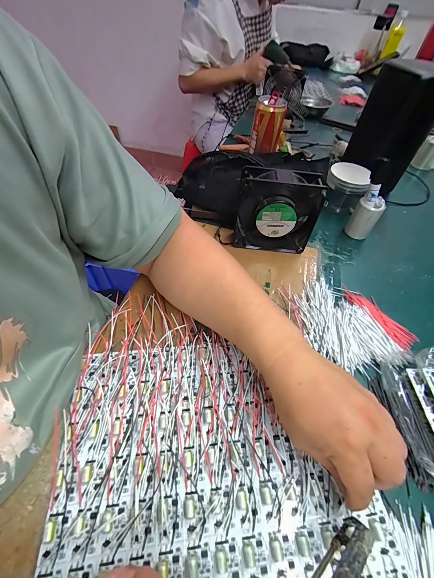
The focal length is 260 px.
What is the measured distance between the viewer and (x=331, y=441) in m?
0.189

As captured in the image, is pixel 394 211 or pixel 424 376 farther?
pixel 394 211

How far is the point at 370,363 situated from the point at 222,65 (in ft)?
3.868

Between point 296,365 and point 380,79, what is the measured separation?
52.7cm

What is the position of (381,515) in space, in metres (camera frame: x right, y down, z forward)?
(0.147, 0.203, 0.224)

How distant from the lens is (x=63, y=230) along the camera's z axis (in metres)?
0.241

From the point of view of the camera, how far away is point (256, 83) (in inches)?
40.25

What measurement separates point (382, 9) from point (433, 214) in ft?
3.371

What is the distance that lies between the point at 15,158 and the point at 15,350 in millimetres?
150

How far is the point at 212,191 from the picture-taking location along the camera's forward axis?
0.471m

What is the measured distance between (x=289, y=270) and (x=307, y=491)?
0.933 feet

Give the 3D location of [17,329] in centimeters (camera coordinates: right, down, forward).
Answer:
(-15.9, 3.3, 20.5)

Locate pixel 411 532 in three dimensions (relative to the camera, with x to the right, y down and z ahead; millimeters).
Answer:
(169, 213, 219)

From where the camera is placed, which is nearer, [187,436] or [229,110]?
[187,436]

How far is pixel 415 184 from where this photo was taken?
607mm

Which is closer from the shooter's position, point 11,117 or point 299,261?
point 11,117

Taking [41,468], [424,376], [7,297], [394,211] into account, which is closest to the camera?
[7,297]

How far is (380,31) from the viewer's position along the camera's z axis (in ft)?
3.336

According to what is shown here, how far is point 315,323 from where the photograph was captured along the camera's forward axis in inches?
13.37

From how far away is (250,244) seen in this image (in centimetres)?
43.4

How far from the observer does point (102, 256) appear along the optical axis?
29.5 centimetres

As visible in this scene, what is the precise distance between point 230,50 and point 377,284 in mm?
1041

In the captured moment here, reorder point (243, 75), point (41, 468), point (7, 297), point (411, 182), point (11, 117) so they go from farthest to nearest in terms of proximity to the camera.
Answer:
point (243, 75) > point (411, 182) > point (41, 468) > point (7, 297) > point (11, 117)
